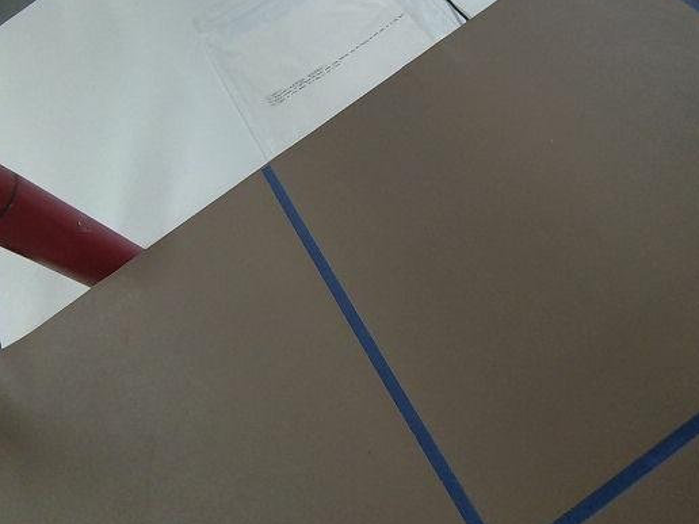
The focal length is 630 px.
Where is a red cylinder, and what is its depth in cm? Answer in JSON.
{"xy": [44, 238], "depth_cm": 58.4}
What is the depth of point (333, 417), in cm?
47.7
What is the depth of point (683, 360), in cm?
42.8
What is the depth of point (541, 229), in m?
0.500
